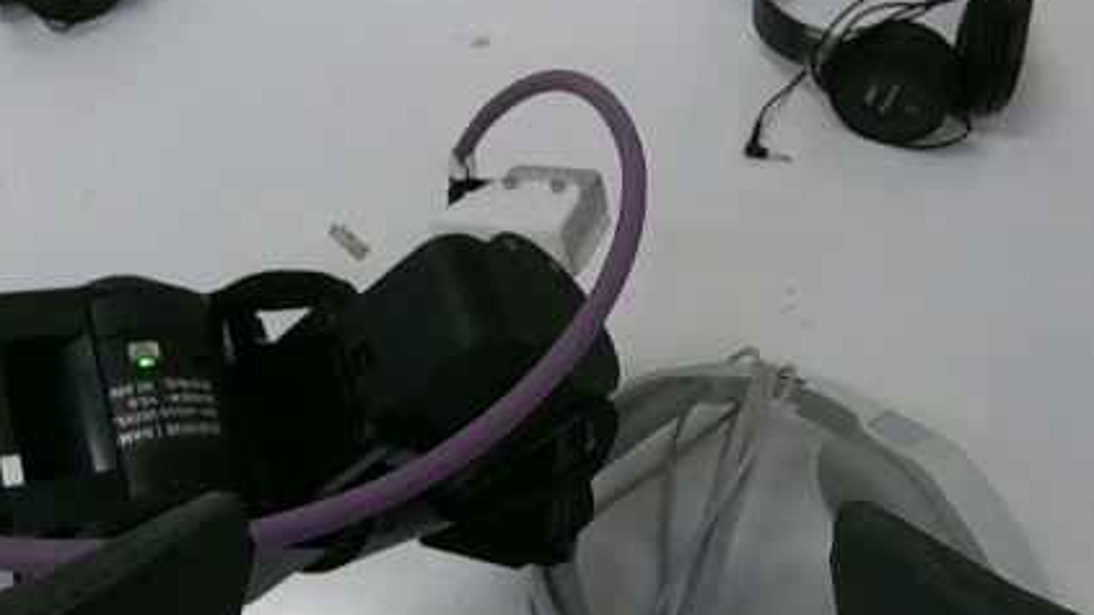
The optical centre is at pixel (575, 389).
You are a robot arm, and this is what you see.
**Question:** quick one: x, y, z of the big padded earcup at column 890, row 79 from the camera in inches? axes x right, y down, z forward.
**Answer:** (7.0, -6.9, 22.5)

